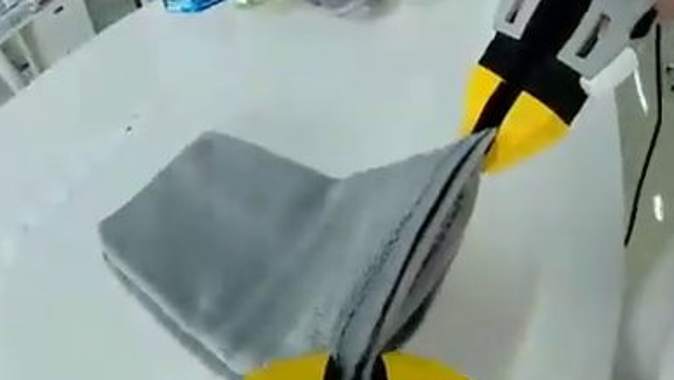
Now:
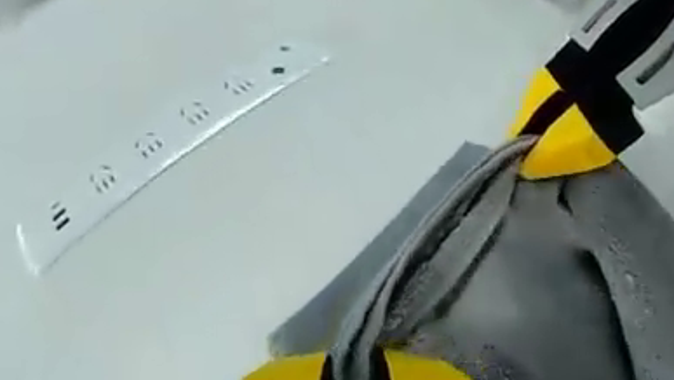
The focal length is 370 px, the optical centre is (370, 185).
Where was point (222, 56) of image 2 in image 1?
[105, 128]
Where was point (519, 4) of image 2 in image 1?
[306, 31]
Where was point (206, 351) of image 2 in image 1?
[86, 262]
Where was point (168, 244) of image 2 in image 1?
[75, 224]
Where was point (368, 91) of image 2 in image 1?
[173, 127]
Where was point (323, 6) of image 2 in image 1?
[164, 80]
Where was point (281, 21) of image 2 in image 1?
[138, 98]
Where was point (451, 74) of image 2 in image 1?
[224, 102]
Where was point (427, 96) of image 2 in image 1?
[204, 120]
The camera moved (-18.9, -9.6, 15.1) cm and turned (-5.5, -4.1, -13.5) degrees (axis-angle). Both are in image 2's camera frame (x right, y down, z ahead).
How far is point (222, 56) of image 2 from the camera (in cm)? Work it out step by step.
Match in image 1: (105, 128)
Lens distortion: too large to triangulate
Estimated depth ≈ 28.9 cm
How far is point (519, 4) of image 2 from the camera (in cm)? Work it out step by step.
Match in image 1: (306, 31)
Lens distortion: too large to triangulate
Estimated depth ≈ 40.2 cm
